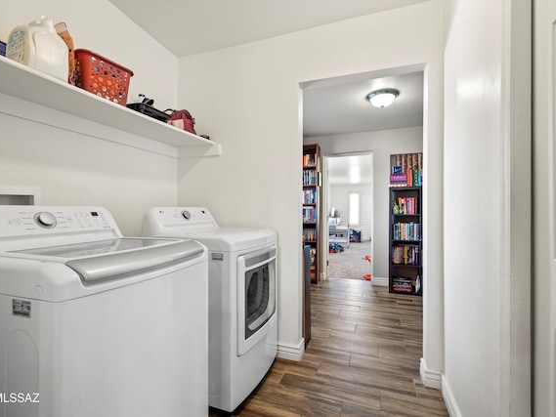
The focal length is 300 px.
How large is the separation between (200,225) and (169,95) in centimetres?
114

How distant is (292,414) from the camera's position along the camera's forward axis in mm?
1601

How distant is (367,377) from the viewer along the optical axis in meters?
1.96

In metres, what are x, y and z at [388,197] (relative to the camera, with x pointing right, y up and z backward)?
(1.60, 0.16, -4.39)

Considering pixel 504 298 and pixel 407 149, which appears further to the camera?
pixel 407 149

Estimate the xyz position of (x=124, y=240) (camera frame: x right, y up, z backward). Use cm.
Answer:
(-73, -15, -138)

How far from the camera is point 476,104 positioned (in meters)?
1.23

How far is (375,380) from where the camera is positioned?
193 cm

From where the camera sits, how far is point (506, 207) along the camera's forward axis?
96 cm

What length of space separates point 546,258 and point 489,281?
0.27m

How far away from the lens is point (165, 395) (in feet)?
3.39

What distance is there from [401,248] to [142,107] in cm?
358

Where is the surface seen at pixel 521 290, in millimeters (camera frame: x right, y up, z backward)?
(734, -248, -931)

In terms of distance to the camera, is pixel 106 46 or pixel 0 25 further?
pixel 106 46

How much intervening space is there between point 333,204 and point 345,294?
381 inches

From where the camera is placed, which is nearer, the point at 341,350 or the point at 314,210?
the point at 341,350

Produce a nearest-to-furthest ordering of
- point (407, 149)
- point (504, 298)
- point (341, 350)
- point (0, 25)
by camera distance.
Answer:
point (504, 298)
point (0, 25)
point (341, 350)
point (407, 149)

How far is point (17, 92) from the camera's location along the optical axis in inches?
50.6

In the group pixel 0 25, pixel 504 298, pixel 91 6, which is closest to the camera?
pixel 504 298

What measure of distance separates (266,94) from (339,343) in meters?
2.04

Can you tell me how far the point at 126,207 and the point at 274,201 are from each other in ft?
3.33

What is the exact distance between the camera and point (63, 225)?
4.17 feet

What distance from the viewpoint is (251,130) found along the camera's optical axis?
2.25 m
